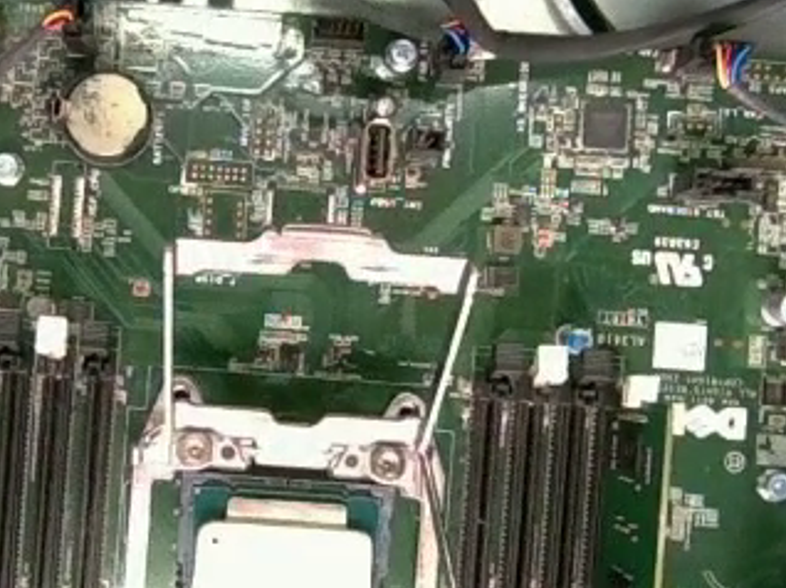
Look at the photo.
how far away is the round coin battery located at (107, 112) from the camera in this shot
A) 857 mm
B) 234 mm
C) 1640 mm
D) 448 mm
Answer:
B
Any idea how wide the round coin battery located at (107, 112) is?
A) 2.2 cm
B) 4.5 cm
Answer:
A
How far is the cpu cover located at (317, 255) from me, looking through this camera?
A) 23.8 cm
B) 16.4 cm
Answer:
A
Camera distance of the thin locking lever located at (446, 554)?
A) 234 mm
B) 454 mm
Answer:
A
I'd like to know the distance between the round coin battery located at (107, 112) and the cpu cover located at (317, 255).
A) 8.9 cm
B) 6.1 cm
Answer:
B
